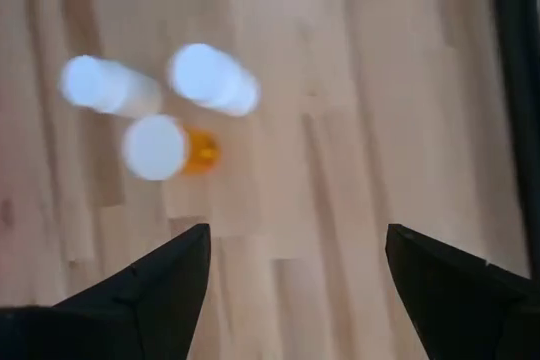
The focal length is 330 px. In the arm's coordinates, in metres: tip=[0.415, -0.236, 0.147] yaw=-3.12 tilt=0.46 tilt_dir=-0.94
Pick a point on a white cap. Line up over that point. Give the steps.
White cap: at (154, 143)
Spot straight below the gripper: (336, 207)
Gap right in the image ≈ -0.116 m
Gap up in the image ≈ 0.046 m
Image right, in the arm's axes = (cos(yaw), sin(yaw)) = (cos(-3.12), sin(-3.12)) = (-1.000, -0.022)
Image up, in the arm's axes = (-sin(yaw), cos(yaw)) = (0.022, -1.000)
Move = gap right · image right + gap up · image up = -0.116 · (-1.000, -0.022) + 0.046 · (0.022, -1.000) = (0.117, -0.043) m
Goal = tip + move = (0.415, -0.236) + (0.117, -0.043) = (0.532, -0.279) m
Length of the move = √(0.117² + (-0.043)²) = 0.125 m
Lined up before moving (within 0.02 m)? 0.125 ≥ 0.02, so no
